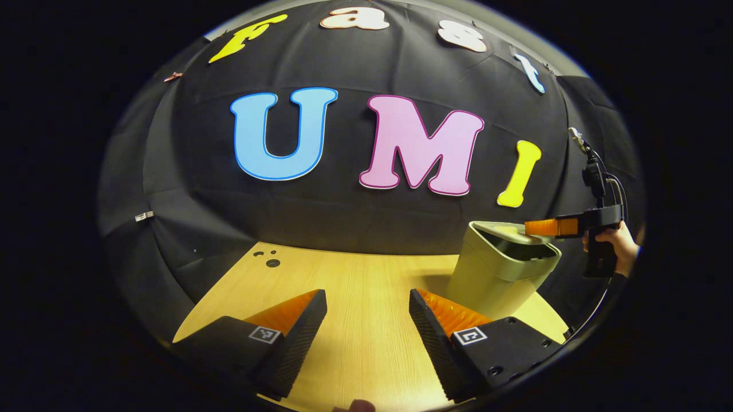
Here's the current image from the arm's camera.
<question>Distance between the spot at pixel (448, 182) and the bin seen at (499, 274) please
[centimeters]</question>
<answer>They're about 36.3 centimetres apart.</answer>
<question>How much distance separates the camera from the spot at pixel (323, 329), in centimeters?</question>
<answer>It's about 33.4 centimetres away.</answer>
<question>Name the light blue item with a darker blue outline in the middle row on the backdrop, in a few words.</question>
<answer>a letter U</answer>
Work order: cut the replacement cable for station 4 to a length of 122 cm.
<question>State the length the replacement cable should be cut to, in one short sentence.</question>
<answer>The replacement cable should be cut to 122 cm.</answer>
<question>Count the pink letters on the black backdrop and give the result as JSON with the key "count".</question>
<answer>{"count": 1}</answer>
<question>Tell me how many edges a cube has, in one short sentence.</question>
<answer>A cube has 12 edges.</answer>
<question>distance from camera to the bin seen at (499, 274), in centimeters?</question>
<answer>That's 23.5 centimetres.</answer>
<question>Is the spot at pixel (457, 135) nearer the camera than the spot at pixel (313, 90) is? True or false?</question>
<answer>False</answer>
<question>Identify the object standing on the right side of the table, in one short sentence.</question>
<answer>It is a greenish bin with a lid.</answer>
